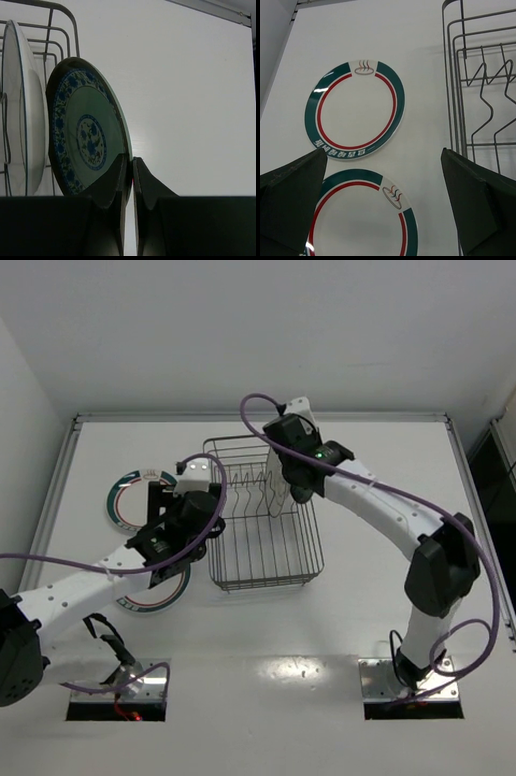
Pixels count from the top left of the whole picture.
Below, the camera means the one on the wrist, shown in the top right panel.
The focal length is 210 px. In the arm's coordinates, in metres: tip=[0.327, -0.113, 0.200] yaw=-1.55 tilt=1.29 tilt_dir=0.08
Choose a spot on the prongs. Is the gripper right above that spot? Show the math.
Prongs: pixel (492, 111)
Spot straight below the gripper: (414, 188)
Gap right in the picture ≈ 0.130 m
Gap up in the picture ≈ 0.111 m
Picture right, in the arm's axes = (cos(yaw), sin(yaw)) = (cos(-1.55), sin(-1.55)) = (0.021, -1.000)
Picture up, in the arm's axes = (-sin(yaw), cos(yaw)) = (1.000, 0.021)
Move = gap right × picture right + gap up × picture up = 0.130 × (0.021, -1.000) + 0.111 × (1.000, 0.021) = (0.114, -0.128) m
Target = tip + move = (0.327, -0.113) + (0.114, -0.128) = (0.441, -0.241) m
Length of the move = √(0.114² + (-0.128)²) = 0.171 m
Lined up (within 0.02 m)? 0.171 ≥ 0.02, so no
